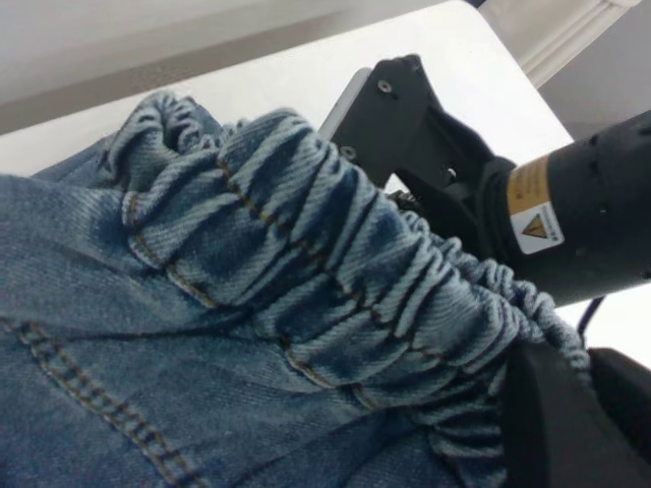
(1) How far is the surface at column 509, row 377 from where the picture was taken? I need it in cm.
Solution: ~12.6 centimeters
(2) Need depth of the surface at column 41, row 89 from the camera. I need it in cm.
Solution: ~41.5 centimeters
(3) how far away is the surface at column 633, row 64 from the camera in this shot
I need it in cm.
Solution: ~128.4 centimeters
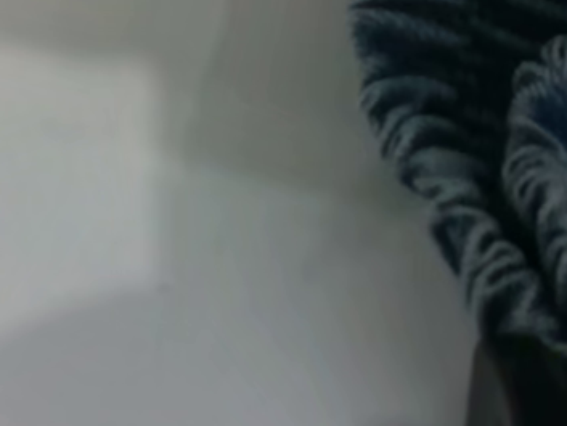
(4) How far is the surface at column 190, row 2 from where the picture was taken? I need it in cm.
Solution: ~16.2 centimeters
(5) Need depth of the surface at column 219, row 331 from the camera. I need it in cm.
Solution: ~17.1 centimeters
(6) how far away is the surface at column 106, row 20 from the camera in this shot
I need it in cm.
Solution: ~16.0 centimeters
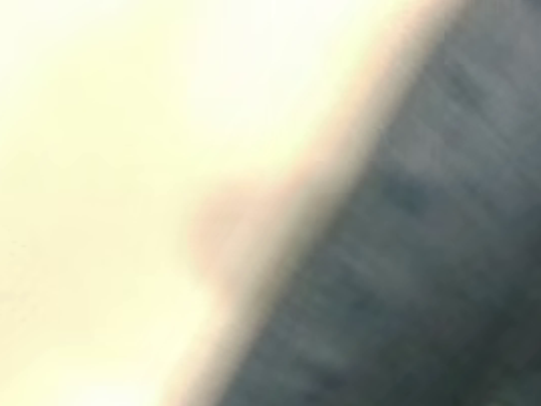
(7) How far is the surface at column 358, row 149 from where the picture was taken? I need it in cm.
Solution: ~29.6 centimeters
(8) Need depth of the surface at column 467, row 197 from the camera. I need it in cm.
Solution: ~29.0 centimeters
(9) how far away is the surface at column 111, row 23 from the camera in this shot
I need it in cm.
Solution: ~30.8 centimeters
